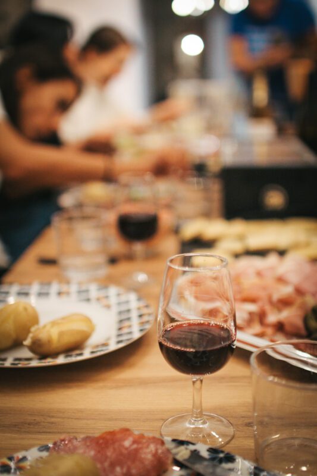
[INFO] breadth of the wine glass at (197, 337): 0.06 metres.
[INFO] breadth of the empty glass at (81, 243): 0.07 metres.
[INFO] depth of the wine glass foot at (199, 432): 0.67 metres.
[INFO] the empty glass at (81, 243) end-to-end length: 0.10 metres.
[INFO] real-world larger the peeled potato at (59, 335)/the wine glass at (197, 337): The wine glass.
